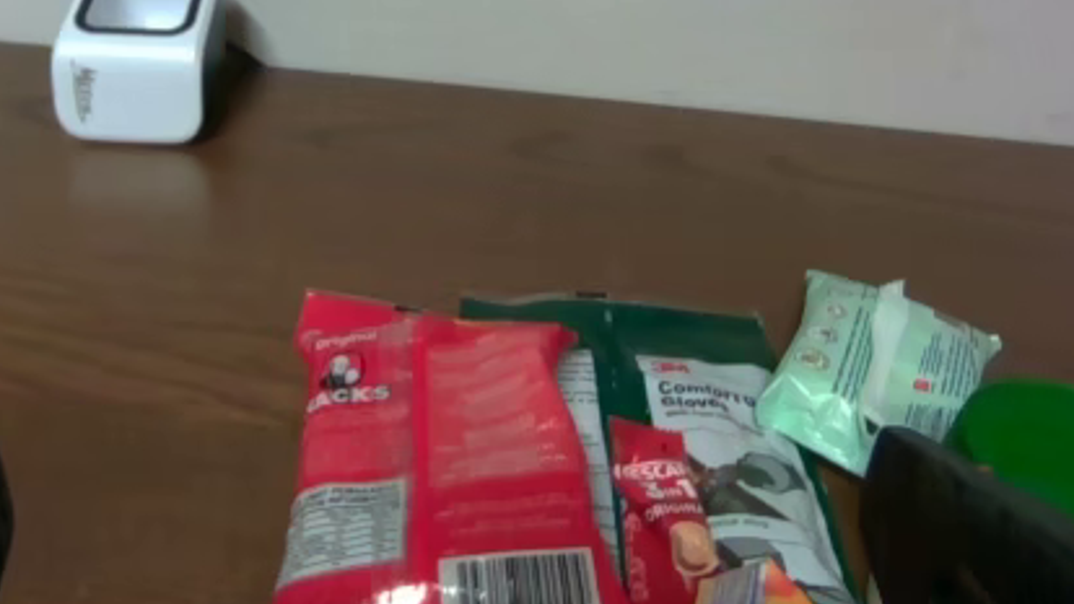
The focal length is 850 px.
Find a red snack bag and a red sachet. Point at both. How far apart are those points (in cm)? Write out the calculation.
Red snack bag: at (429, 493), depth: about 25.9 cm
Red sachet: at (668, 493), depth: about 27.8 cm
Difference in the image plane: about 7.9 cm
Depth difference = 27.8 - 25.9 = 1.9 cm
Total distance = sqrt(difference in the image plane^2 + depth difference^2) = sqrt(7.9^2 + 1.9^2) = 8.1 cm
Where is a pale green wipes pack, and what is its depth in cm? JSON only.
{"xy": [878, 364], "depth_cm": 33.5}
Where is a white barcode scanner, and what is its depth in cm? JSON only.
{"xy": [136, 47], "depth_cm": 48.6}
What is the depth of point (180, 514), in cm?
29.1
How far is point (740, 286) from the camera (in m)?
0.424
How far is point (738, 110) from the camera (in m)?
0.604
